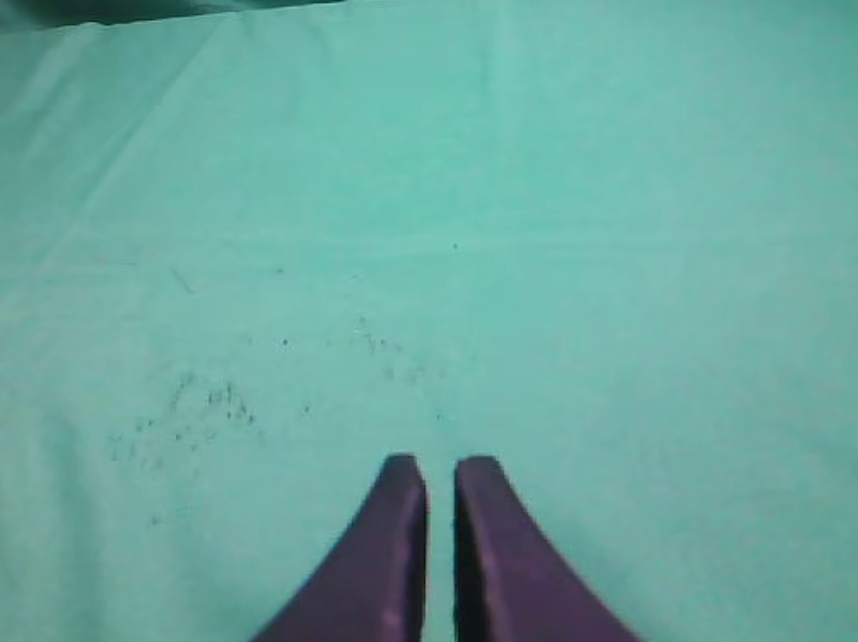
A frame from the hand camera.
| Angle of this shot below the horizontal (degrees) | 41 |
